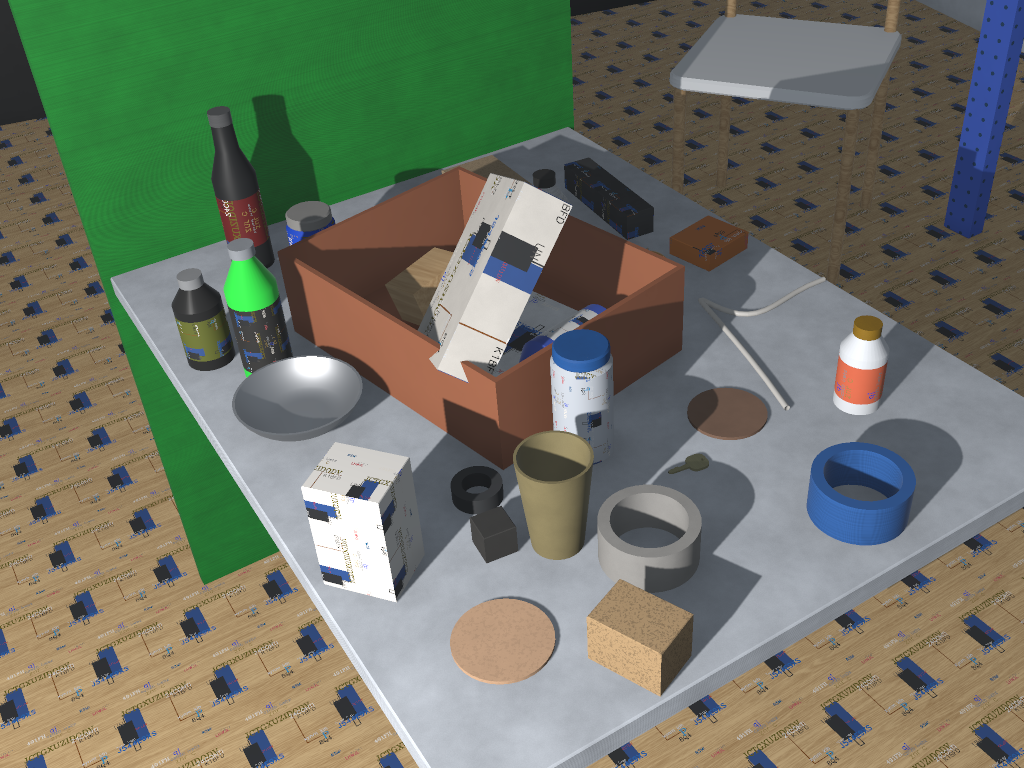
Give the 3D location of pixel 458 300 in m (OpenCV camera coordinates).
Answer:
(-0.058, -0.090, 1.221)

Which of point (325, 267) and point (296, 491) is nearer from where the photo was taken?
point (296, 491)

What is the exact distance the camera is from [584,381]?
1.151m

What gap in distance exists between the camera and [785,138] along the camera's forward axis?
3239 millimetres

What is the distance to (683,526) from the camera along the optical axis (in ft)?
3.655

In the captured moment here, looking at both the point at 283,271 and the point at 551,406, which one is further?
the point at 283,271

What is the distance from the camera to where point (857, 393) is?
1.250m

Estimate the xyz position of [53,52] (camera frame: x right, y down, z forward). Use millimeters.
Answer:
(-577, -417, 1423)

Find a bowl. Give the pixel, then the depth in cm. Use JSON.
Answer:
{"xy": [297, 397], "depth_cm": 135.3}

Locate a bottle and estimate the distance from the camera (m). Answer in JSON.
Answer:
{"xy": [861, 367], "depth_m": 1.228}

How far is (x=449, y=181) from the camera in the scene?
1546 mm

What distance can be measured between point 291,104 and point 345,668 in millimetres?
885

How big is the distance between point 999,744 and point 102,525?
157.8 centimetres

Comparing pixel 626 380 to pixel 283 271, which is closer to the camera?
pixel 626 380

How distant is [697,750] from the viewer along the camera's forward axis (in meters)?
1.663

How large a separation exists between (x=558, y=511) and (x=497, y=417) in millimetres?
157

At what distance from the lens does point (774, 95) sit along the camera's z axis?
2.409 meters

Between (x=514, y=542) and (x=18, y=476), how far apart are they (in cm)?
150.7

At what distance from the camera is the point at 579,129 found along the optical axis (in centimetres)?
337.3
